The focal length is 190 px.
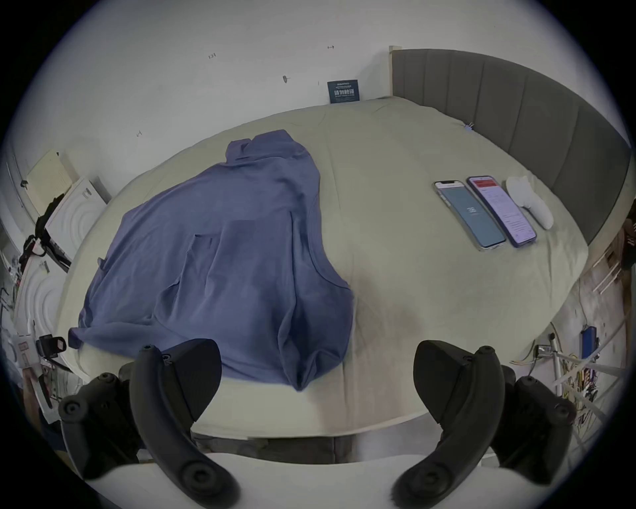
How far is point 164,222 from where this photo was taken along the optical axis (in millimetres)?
313

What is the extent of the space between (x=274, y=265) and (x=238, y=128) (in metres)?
0.86

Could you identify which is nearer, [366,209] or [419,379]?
[419,379]

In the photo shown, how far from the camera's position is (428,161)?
30.8 centimetres

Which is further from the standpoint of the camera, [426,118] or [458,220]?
[426,118]

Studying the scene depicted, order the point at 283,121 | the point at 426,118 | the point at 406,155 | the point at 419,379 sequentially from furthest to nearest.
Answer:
the point at 283,121 > the point at 426,118 > the point at 406,155 > the point at 419,379

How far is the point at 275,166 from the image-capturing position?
1.104ft

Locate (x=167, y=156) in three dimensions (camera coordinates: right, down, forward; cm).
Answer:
(-96.2, -62.7, 83.6)

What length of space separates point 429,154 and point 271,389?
1.575 ft

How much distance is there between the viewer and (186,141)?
0.81 metres

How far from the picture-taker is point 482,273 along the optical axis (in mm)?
171

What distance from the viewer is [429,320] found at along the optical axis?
15.9 cm

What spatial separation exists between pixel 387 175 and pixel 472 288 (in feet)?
0.74

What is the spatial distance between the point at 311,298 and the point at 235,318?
3.34 inches

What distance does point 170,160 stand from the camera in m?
0.71

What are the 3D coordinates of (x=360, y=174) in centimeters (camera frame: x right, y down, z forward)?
(7.5, -14.1, 30.5)

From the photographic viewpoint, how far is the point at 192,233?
276 mm

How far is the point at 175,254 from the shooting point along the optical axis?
10.01 inches

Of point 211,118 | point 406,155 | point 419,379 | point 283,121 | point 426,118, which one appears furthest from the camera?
point 211,118

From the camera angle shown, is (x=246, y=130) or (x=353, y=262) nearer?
(x=353, y=262)

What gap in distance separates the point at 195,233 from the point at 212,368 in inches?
10.17

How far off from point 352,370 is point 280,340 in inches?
2.81

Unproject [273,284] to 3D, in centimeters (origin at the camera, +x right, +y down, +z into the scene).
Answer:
(-4.9, 3.2, 20.0)
